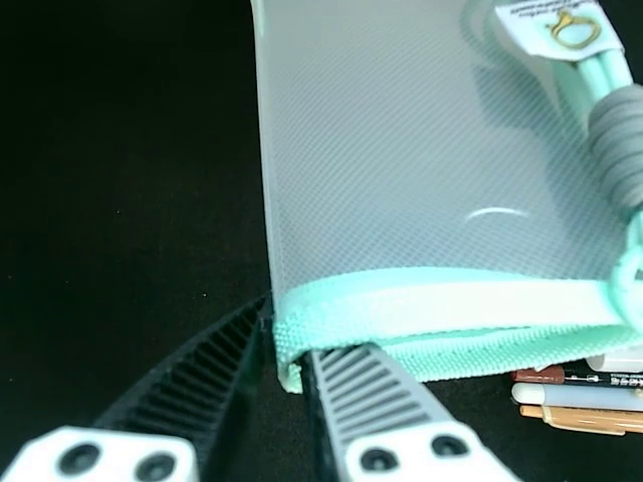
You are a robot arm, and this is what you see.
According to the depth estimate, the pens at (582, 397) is 238 mm from the camera.
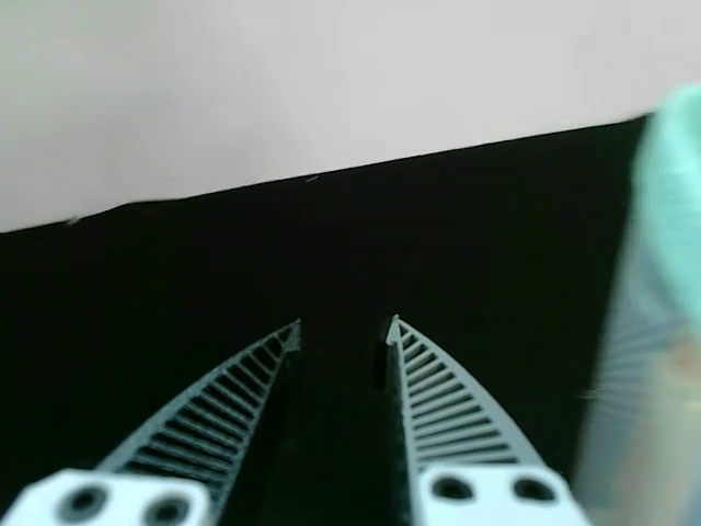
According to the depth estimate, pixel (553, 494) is 77 mm from the camera.
